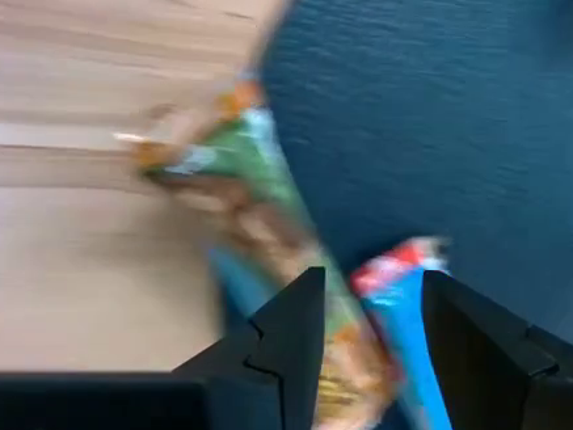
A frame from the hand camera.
Determine whether pixel (256, 139) or the blue-wrapped bar located at (409, 331) is closer to the camera.
Options: the blue-wrapped bar located at (409, 331) | pixel (256, 139)
Answer: pixel (256, 139)
From the camera, how far is pixel (119, 219)?
Options: 14 cm | 22 cm
Answer: 14 cm
What is the distance between the camera and pixel (373, 345)?
Options: 23 cm | 15 cm
Answer: 15 cm
